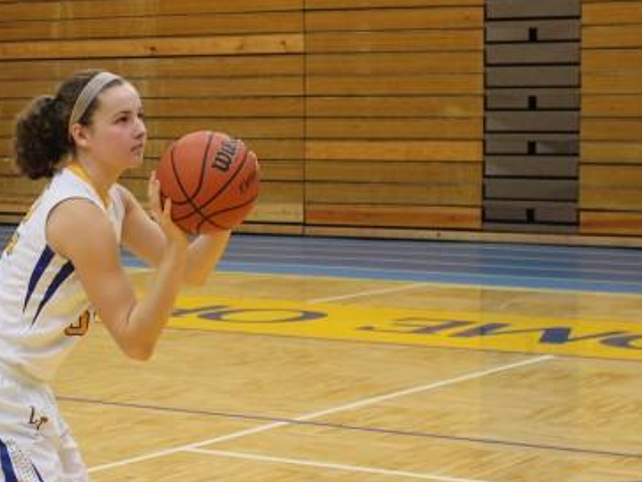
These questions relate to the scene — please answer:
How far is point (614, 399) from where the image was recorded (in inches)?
307

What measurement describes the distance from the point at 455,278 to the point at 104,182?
9810 millimetres

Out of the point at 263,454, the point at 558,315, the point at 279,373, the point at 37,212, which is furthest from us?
the point at 558,315

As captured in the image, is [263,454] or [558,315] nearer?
[263,454]

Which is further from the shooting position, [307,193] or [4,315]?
[307,193]

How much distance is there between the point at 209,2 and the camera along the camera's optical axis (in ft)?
57.9

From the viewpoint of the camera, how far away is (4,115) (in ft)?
61.7

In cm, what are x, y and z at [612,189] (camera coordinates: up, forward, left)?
(46, 1581, -266)

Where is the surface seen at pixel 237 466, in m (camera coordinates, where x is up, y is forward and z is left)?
(-0.84, 6.33, 0.31)

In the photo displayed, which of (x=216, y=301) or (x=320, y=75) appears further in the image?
(x=320, y=75)

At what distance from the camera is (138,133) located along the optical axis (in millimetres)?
3539

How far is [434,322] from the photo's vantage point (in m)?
10.6

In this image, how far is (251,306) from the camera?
11420 mm

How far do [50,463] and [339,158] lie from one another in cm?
1376

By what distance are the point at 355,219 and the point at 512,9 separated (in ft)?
8.44

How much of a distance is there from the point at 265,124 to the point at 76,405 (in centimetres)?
992

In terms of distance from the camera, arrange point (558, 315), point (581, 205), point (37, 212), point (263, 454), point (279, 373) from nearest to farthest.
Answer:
point (37, 212) < point (263, 454) < point (279, 373) < point (558, 315) < point (581, 205)

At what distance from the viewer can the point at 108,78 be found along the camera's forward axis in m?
3.58

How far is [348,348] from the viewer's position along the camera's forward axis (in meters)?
9.50

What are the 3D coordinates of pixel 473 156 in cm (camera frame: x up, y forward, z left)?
(80, 1643, -145)

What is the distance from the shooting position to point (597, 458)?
650cm

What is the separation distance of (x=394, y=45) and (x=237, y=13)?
70.0 inches

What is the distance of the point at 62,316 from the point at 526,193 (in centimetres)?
1297
